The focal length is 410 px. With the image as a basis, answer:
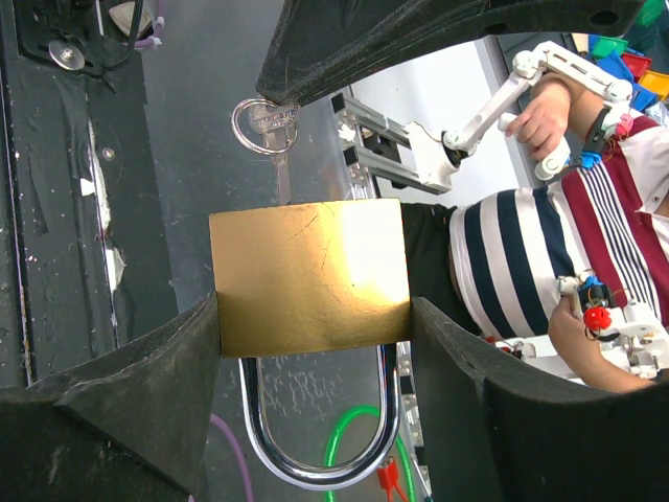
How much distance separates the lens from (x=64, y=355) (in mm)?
323

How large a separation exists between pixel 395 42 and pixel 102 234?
0.339 meters

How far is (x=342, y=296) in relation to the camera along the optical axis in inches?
5.31

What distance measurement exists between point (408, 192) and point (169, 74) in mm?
795

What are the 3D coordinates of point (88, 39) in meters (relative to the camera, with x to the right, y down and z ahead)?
(-0.250, -0.217, 0.406)

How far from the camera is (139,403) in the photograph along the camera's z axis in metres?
0.077

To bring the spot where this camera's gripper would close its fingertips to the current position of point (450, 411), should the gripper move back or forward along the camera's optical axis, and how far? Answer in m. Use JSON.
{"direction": "back", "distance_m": 0.055}

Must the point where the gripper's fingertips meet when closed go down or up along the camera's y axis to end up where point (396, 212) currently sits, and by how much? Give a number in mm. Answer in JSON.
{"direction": "up", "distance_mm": 33}

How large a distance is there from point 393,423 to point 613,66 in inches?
90.30

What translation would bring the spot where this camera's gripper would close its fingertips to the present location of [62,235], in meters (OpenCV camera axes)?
(-0.228, -0.036, 0.196)

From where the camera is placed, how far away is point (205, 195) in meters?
0.476

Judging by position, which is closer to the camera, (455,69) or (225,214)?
(225,214)

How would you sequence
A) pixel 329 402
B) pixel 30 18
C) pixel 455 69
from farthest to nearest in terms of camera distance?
pixel 455 69
pixel 329 402
pixel 30 18

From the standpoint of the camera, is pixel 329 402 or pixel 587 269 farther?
pixel 587 269

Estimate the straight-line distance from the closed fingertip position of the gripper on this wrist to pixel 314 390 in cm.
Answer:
40.8

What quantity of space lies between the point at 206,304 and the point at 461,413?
3.21 inches

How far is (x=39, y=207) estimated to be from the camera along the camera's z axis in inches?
13.31

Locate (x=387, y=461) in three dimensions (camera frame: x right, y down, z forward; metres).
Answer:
(0.072, 0.296, 0.586)

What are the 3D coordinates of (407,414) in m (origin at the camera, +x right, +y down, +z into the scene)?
(0.116, 0.262, 0.676)

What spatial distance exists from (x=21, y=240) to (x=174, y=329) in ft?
0.989

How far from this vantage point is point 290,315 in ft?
0.440

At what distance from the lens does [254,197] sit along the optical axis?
1.772 ft

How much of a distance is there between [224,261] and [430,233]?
0.934 metres

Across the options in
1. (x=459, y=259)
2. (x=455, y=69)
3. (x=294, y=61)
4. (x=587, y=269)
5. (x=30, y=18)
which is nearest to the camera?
(x=294, y=61)

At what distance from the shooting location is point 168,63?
486 mm

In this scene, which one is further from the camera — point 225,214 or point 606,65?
point 606,65

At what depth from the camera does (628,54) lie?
1865 millimetres
